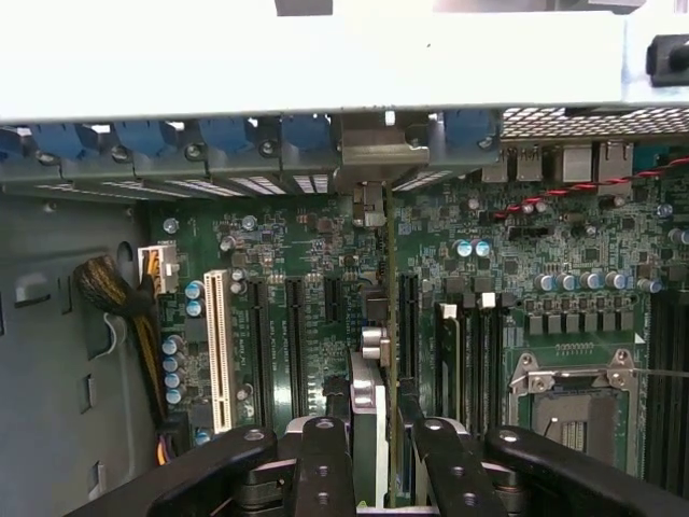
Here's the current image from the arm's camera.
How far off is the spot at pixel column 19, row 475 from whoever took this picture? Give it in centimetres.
13.6 centimetres

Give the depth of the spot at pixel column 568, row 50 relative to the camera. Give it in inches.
3.0 inches

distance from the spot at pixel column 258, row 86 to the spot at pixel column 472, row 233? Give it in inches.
7.0 inches

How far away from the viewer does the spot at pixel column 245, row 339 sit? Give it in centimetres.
23.0 centimetres

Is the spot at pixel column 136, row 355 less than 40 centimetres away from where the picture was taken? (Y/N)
Y

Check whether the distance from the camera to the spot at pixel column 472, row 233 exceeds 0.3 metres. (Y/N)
N

